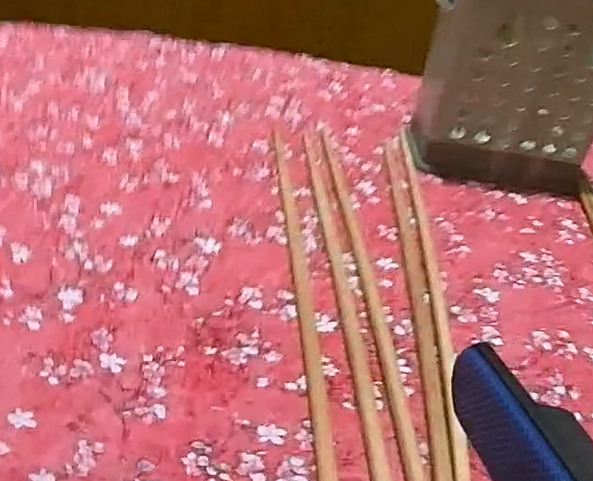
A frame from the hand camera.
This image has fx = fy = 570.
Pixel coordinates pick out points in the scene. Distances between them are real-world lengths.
How long would a straight line from the spot at column 38, row 186 to the spot at column 142, row 280 be? No need to be exact.
Estimated: 9cm.
What is the depth value of the spot at column 534, row 14? No need to be exact.
The camera is 29cm from the spot at column 534, row 14.
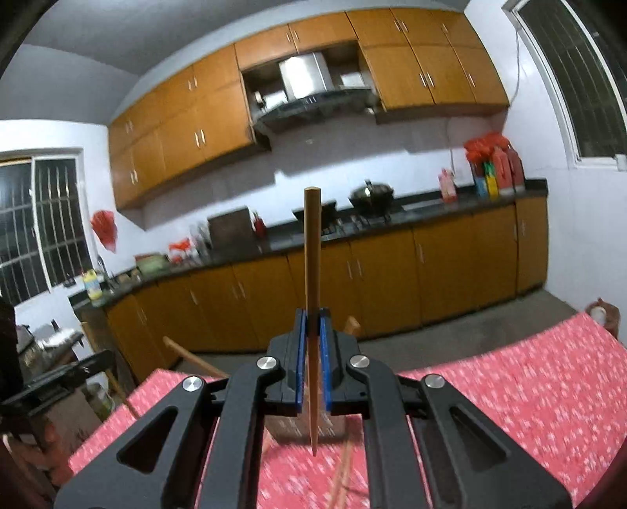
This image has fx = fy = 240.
How long would a straight line from the spot at column 126, row 341 to the spot at column 210, row 76 be? No need to be exact.
Estimated: 203cm.
What is the depth value of the spot at column 200, row 411? No need to be exact.
The camera is 5cm from the spot at column 200, row 411.
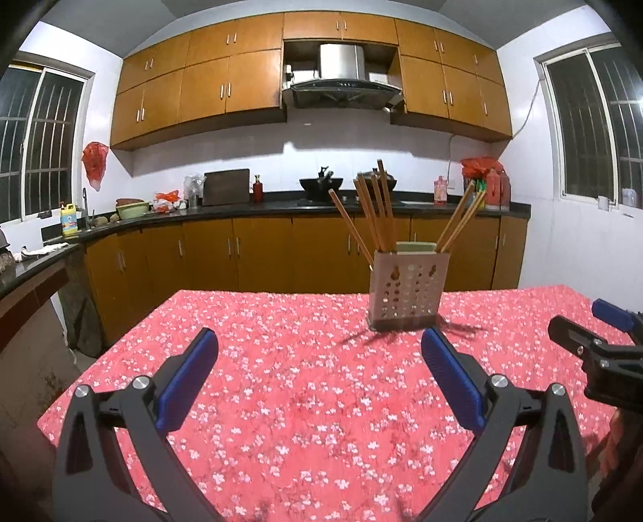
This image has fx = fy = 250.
How long would a straight line from the spot at column 160, row 301 to the spot at column 335, row 346 be? No need to be exact.
Estimated: 176cm.
What is the depth value of the spot at column 505, row 177? No need to be exact.
The camera is 161cm from the spot at column 505, row 177.
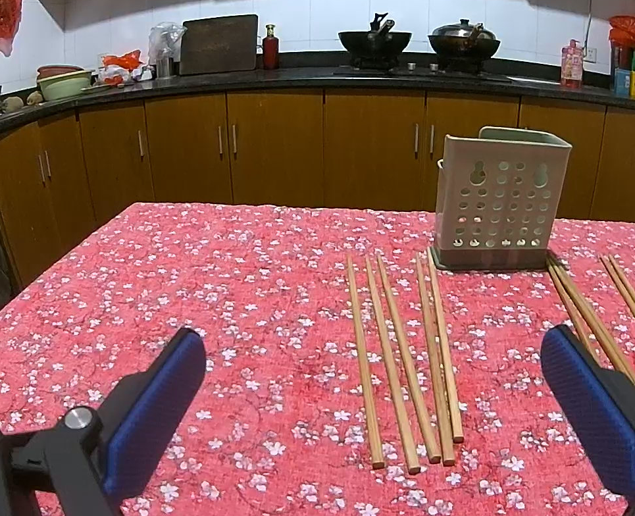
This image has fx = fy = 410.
How long would a straight line from the spot at column 194, row 489 to the spot at column 264, row 402 be? No need to be exact.
Estimated: 8cm.
What is the depth value of the spot at column 532, row 69? No need to be exact.
The camera is 170cm from the spot at column 532, row 69.
